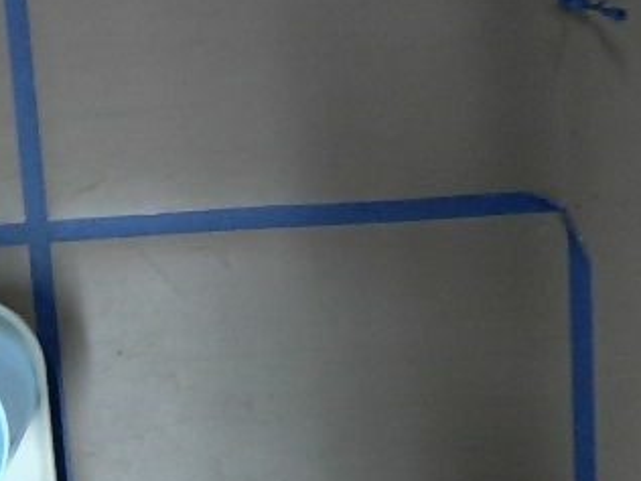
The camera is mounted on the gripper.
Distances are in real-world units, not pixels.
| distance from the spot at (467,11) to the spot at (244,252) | 0.14 m. |
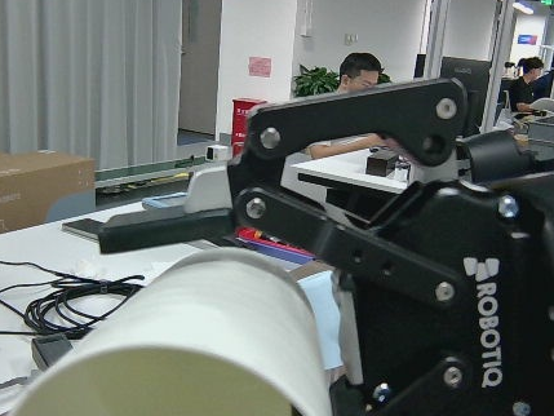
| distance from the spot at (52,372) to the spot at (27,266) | 1.12 m. |
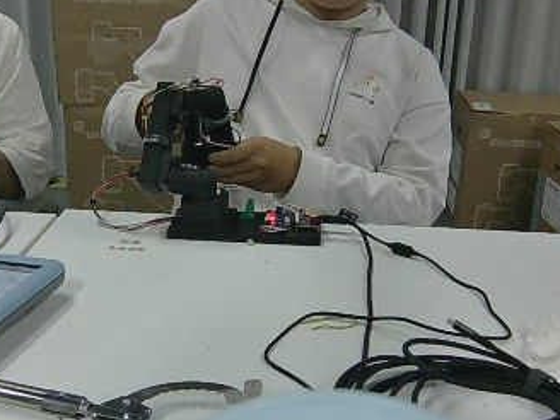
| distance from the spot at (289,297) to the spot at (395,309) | 0.11 m. |
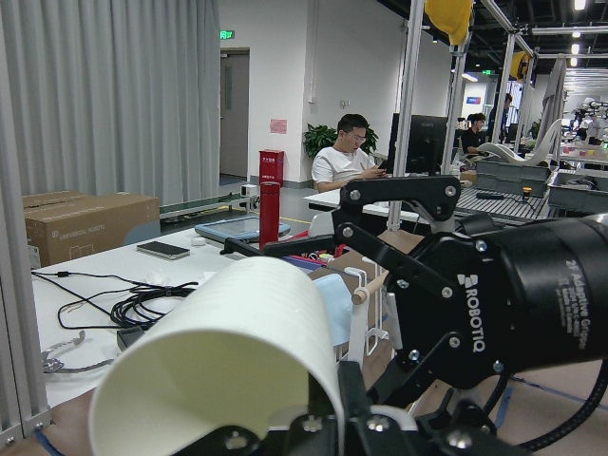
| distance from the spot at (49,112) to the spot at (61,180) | 0.52 m. |
